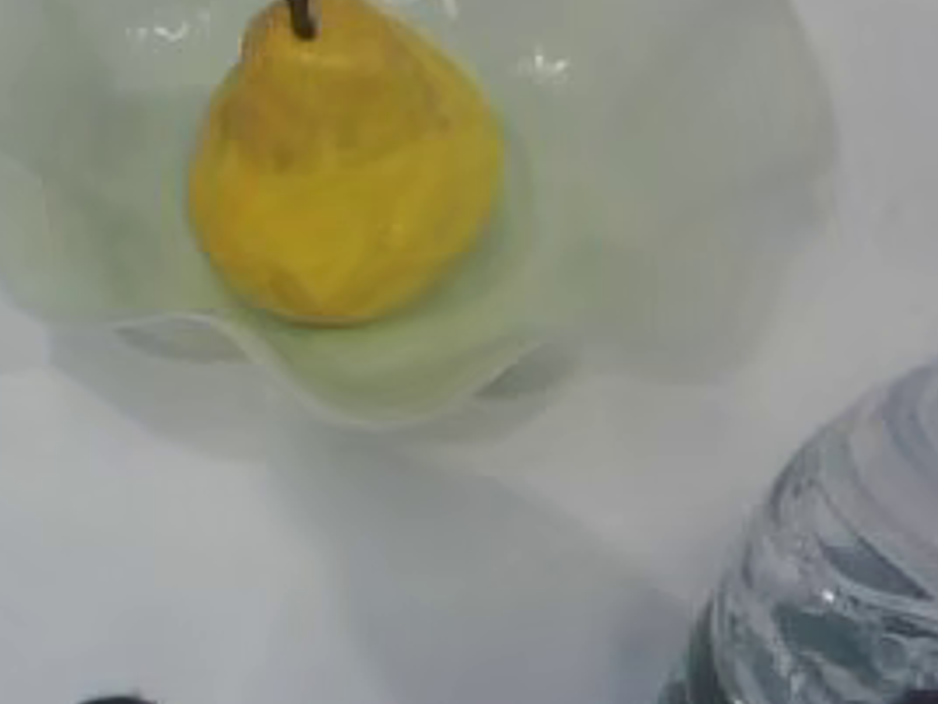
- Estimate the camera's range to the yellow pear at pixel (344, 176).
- about 37.0 centimetres
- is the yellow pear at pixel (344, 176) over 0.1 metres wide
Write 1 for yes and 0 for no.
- 0
